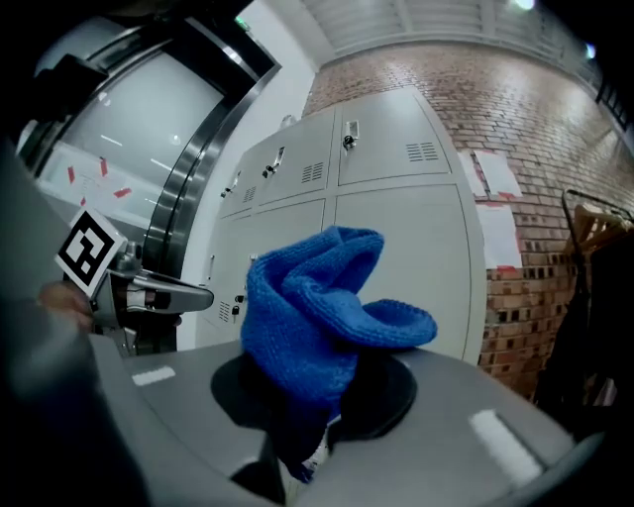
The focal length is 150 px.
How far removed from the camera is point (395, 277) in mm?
244

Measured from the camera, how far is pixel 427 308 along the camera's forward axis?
0.206 meters

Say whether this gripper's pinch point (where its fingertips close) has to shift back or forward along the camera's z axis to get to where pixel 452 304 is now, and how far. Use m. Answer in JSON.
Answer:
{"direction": "forward", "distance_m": 0.080}

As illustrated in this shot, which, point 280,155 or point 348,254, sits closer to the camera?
point 348,254

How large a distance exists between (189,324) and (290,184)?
2.478 ft

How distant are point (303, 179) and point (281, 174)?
11.8 centimetres

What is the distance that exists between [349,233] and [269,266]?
1.98 inches

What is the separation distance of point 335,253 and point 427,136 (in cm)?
44.2

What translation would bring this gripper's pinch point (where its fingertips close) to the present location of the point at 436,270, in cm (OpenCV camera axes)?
(20.5, -2.3, 10.7)

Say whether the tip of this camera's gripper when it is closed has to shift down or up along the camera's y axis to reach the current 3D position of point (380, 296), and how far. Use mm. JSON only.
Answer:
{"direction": "down", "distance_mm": 24}

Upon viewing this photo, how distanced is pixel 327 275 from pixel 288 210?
0.374m

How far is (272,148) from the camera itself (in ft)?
1.920

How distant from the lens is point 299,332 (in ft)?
0.204

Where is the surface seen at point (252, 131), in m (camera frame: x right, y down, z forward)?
(-0.451, -0.832, 0.805)

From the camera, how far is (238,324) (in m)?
0.398

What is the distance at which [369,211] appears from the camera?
0.982ft

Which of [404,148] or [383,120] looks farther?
[383,120]

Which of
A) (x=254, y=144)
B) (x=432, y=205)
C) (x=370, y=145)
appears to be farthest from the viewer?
(x=254, y=144)

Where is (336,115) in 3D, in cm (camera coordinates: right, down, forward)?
(6.9, -53.0, 45.4)

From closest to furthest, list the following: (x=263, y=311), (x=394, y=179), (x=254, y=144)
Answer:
1. (x=263, y=311)
2. (x=394, y=179)
3. (x=254, y=144)

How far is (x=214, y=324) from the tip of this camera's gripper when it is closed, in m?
0.567

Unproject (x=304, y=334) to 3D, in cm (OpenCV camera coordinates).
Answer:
(-0.6, 3.7, 6.2)

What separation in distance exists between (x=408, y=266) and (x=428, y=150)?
11.26 inches

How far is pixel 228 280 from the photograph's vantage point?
47.4 centimetres

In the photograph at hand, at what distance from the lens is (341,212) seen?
1.085 ft

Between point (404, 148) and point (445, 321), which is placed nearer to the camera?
point (445, 321)

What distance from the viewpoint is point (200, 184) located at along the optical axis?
589 mm
